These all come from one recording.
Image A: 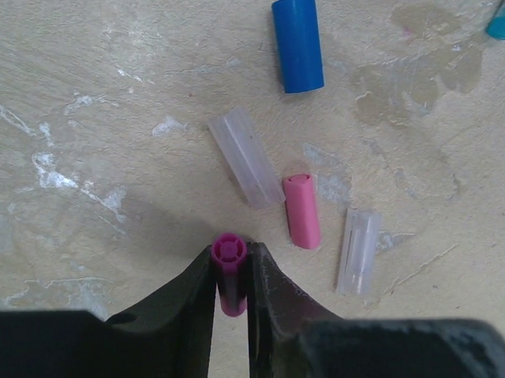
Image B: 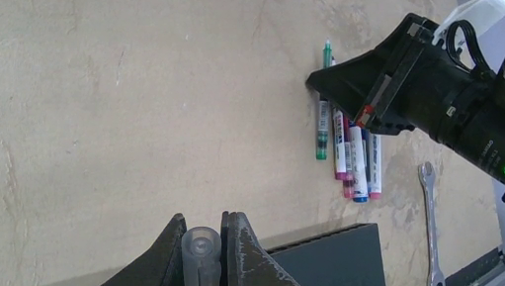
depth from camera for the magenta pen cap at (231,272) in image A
4.8 in

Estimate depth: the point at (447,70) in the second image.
13.1 in

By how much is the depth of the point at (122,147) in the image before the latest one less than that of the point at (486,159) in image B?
6.9 in

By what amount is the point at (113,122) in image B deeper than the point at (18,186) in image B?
1.8 in

